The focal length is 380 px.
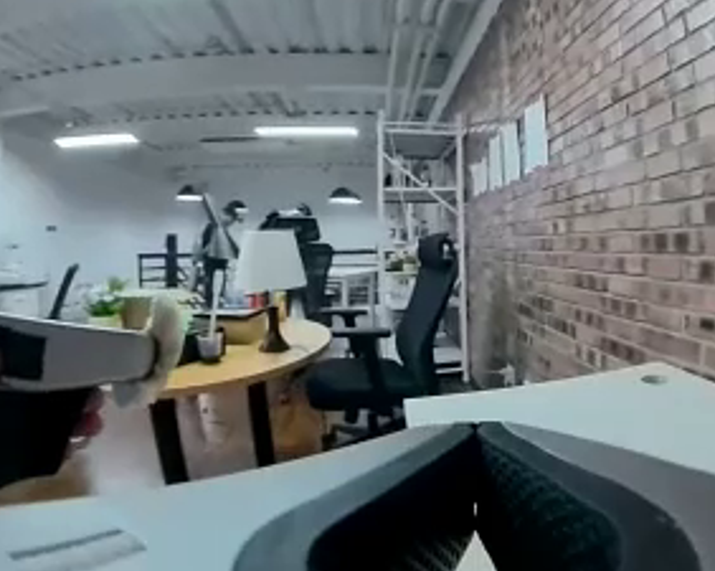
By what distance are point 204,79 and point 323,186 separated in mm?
1664

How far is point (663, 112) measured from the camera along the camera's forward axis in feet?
2.038

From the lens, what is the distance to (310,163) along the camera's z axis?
4.259m

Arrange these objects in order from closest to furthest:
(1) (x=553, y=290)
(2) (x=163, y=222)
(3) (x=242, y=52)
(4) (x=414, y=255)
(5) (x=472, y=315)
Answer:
(1) (x=553, y=290)
(5) (x=472, y=315)
(4) (x=414, y=255)
(3) (x=242, y=52)
(2) (x=163, y=222)

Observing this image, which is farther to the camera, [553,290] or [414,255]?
[414,255]

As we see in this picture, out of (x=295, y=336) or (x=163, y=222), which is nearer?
(x=295, y=336)

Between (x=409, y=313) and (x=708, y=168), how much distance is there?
61.32 inches

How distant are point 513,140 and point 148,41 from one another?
361.9 cm

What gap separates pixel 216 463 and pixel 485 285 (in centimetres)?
175.0

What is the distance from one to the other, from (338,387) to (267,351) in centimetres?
53.3

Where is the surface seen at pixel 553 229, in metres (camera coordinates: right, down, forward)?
(0.717, -0.199, 1.265)

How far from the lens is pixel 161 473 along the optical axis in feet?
6.063

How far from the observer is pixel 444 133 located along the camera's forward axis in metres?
2.647

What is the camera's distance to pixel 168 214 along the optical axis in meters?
4.719

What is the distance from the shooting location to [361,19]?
9.428ft

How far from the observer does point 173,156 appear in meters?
4.584

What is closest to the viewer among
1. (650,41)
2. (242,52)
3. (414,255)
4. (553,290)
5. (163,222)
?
(650,41)

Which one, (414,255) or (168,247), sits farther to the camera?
(168,247)

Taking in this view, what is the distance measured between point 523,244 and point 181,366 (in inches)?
54.39

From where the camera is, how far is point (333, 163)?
4.231 m

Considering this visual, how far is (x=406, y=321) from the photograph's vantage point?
1.967 m

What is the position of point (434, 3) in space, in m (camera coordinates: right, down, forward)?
(0.401, -1.821, 2.056)

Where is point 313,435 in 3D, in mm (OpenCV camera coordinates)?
(-266, 826, 2154)
